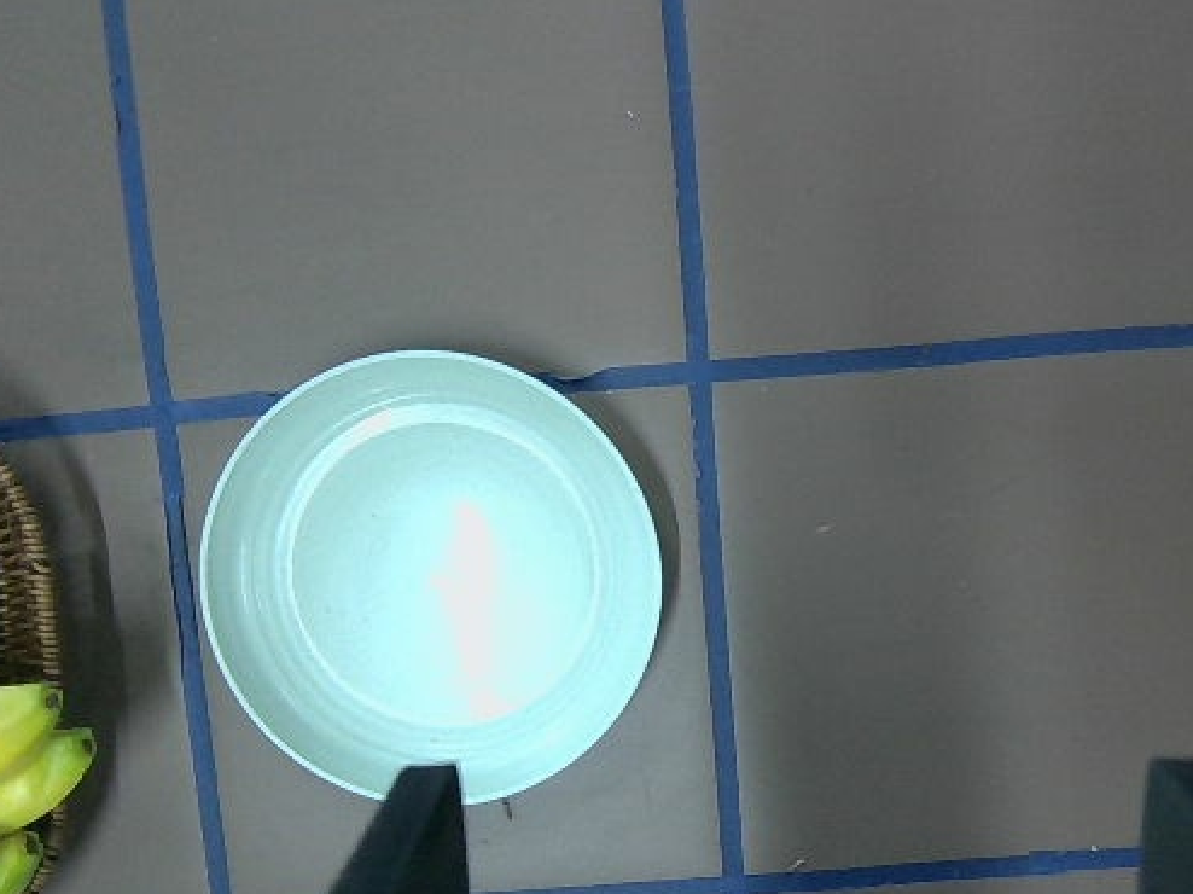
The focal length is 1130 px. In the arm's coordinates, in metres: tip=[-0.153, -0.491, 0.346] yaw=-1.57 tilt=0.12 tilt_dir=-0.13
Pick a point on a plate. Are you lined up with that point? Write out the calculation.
Plate: at (435, 566)
Spot straight below the gripper: (753, 532)
Gap right in the image: about -0.140 m
Gap up in the image: about -0.013 m
Image right, in the arm's axes = (cos(yaw), sin(yaw)) = (cos(-1.57), sin(-1.57)) = (0.001, -1.000)
Image up, in the arm's axes = (-sin(yaw), cos(yaw)) = (1.000, 0.001)
Move = gap right * image right + gap up * image up = -0.140 * (0.001, -1.000) + (-0.013) * (1.000, 0.001) = (-0.013, 0.140) m
Target = tip + move = (-0.153, -0.491) + (-0.013, 0.140) = (-0.166, -0.351) m
Length of the move = sqrt((-0.013)^2 + 0.140^2) = 0.141 m
Lined up (within 0.02 m)? 0.141 >= 0.02, so no
